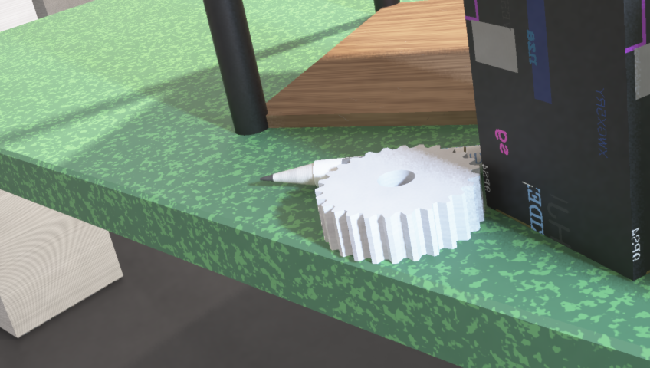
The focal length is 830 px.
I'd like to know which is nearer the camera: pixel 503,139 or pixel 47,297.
pixel 503,139
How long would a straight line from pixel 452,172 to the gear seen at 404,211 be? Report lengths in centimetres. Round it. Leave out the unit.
3
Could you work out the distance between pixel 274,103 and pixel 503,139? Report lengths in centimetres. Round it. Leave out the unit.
18
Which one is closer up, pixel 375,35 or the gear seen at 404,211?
gear seen at 404,211
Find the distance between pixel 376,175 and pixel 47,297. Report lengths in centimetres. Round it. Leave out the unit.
131
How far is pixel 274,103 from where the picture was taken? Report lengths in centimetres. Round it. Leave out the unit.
42
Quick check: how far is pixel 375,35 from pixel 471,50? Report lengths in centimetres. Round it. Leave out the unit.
24
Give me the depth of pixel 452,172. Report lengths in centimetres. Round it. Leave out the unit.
28
